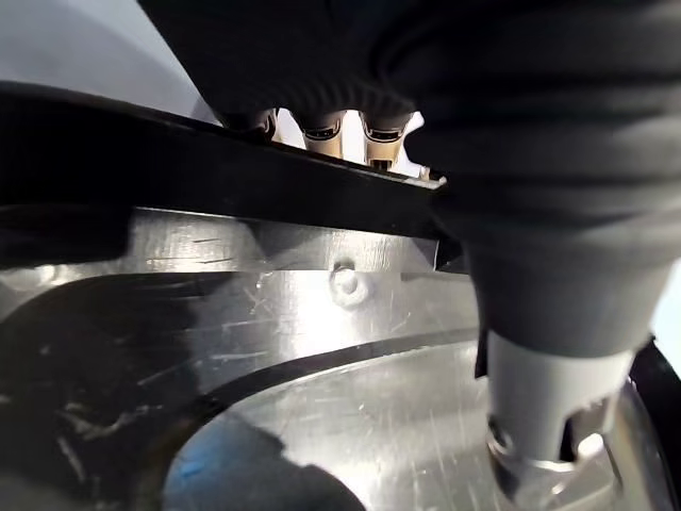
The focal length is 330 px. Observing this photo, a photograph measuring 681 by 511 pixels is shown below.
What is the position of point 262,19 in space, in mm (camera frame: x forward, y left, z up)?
(60, 15, 46)

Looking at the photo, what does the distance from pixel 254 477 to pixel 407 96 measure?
12.3cm

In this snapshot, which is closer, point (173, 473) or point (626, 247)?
point (626, 247)

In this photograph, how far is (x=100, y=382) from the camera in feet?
0.36

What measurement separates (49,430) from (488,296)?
0.441ft

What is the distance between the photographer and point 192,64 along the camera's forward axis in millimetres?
78

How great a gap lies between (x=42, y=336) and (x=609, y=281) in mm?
152

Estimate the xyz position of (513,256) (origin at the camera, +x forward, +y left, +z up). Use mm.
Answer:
(55, -27, 3)

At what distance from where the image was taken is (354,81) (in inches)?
2.79

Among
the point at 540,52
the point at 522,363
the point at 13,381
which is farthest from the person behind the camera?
the point at 13,381

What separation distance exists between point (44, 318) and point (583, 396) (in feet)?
0.49

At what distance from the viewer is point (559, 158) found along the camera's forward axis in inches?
1.84

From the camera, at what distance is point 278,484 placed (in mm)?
116

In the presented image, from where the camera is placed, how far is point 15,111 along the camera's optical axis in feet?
0.29

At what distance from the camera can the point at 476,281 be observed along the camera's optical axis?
6.6 cm

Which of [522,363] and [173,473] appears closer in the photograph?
[522,363]

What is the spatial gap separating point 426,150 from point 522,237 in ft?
0.08

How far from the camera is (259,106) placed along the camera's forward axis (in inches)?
3.66

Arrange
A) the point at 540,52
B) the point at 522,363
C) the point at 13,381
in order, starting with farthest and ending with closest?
the point at 13,381 > the point at 522,363 > the point at 540,52

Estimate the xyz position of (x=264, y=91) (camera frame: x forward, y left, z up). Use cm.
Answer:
(8.2, 2.1, 4.5)

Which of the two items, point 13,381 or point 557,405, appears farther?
point 13,381

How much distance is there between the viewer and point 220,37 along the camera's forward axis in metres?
0.07

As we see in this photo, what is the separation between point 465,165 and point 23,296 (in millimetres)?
138
